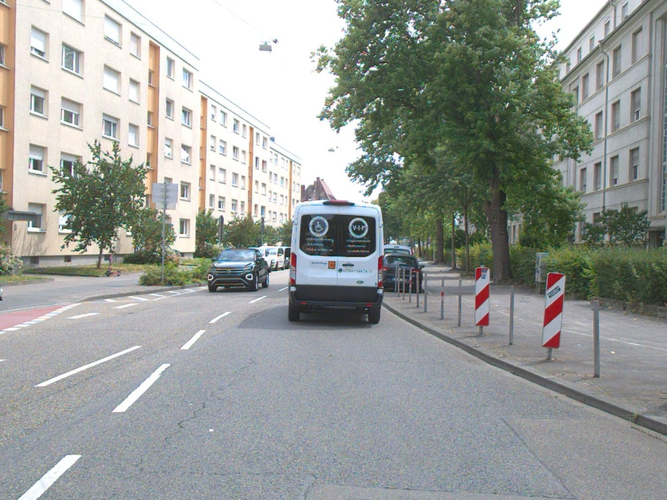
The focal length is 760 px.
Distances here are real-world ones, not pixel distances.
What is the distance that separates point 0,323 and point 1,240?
1477 cm

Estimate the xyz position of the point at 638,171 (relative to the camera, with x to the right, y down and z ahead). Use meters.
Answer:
(15.98, -3.91, 39.68)

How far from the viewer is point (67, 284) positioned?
29.2m

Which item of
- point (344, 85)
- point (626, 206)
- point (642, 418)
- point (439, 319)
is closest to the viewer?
point (642, 418)

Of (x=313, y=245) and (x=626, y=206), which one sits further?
(x=626, y=206)

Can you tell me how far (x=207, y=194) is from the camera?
7389cm

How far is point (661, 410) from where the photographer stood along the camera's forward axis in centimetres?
715

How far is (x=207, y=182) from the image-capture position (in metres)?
73.8

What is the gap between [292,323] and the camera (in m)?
15.6

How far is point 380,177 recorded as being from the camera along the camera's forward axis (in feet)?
238

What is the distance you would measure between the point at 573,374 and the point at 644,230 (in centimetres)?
3220

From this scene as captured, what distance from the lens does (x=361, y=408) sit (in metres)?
7.47

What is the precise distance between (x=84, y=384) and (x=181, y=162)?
5151 cm

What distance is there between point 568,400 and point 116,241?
34.2 m

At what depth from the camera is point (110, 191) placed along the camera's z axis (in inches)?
1482

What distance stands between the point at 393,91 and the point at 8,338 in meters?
21.9

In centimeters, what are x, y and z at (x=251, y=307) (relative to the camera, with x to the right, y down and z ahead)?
(-216, 145, 2023)

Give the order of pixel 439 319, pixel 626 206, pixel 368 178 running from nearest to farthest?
pixel 439 319, pixel 626 206, pixel 368 178

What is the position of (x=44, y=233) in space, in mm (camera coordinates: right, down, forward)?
(-14652, -787, 38743)

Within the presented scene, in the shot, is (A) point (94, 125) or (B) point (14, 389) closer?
(B) point (14, 389)

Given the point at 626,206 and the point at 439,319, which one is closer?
the point at 439,319

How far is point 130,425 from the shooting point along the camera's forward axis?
6.60m

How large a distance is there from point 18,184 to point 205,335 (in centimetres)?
2649
